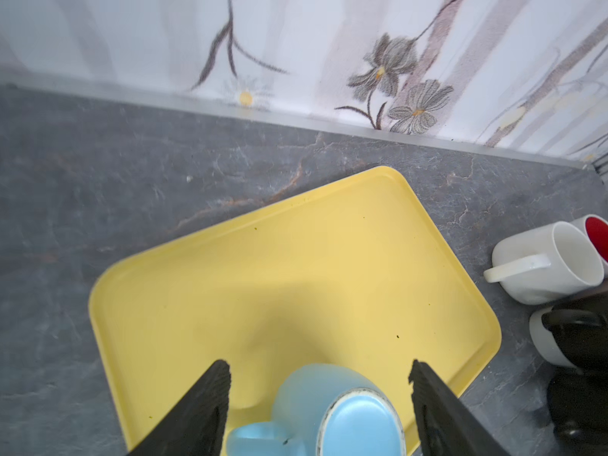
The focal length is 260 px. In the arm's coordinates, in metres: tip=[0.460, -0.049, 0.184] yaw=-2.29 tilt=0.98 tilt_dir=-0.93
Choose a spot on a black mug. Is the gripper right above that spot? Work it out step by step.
Black mug: pixel (606, 332)
Spot straight below the gripper: (267, 371)
Gap right in the picture ≈ 0.349 m
Gap up in the picture ≈ 0.031 m
Picture right, in the arm's axes = (cos(yaw), sin(yaw)) = (cos(-2.29), sin(-2.29)) = (-0.659, -0.752)
Picture up, in the arm's axes = (-sin(yaw), cos(yaw)) = (0.752, -0.659)
Move = gap right * picture right + gap up * picture up = 0.349 * (-0.659, -0.752) + 0.031 * (0.752, -0.659) = (-0.207, -0.283) m
Goal = tip + move = (0.460, -0.049) + (-0.207, -0.283) = (0.253, -0.332) m
Distance to move = sqrt((-0.207)^2 + (-0.283)^2) = 0.351 m
Lined up (within 0.02 m)? 0.351 >= 0.02, so no
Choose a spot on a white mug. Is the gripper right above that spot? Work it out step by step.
White mug: pixel (547, 261)
Spot straight below the gripper: (267, 371)
Gap right in the picture ≈ 0.318 m
Gap up in the picture ≈ 0.108 m
Picture right, in the arm's axes = (cos(yaw), sin(yaw)) = (cos(-2.29), sin(-2.29)) = (-0.659, -0.752)
Picture up, in the arm's axes = (-sin(yaw), cos(yaw)) = (0.752, -0.659)
Move = gap right * picture right + gap up * picture up = 0.318 * (-0.659, -0.752) + 0.108 * (0.752, -0.659) = (-0.128, -0.310) m
Goal = tip + move = (0.460, -0.049) + (-0.128, -0.310) = (0.332, -0.359) m
Distance to move = sqrt((-0.128)^2 + (-0.310)^2) = 0.335 m
Lined up (within 0.02 m)? 0.335 >= 0.02, so no
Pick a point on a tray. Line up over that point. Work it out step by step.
Tray: pixel (331, 277)
Spot straight below the gripper: (267, 371)
Gap right in the picture ≈ 0.065 m
Gap up in the picture ≈ 0.089 m
Picture right, in the arm's axes = (cos(yaw), sin(yaw)) = (cos(-2.29), sin(-2.29)) = (-0.659, -0.752)
Picture up, in the arm's axes = (-sin(yaw), cos(yaw)) = (0.752, -0.659)
Move = gap right * picture right + gap up * picture up = 0.065 * (-0.659, -0.752) + 0.089 * (0.752, -0.659) = (0.024, -0.108) m
Goal = tip + move = (0.460, -0.049) + (0.024, -0.108) = (0.484, -0.157) m
Distance to move = sqrt(0.024^2 + (-0.108)^2) = 0.111 m
Lined up before moving (within 0.02 m)? 0.111 >= 0.02, so no
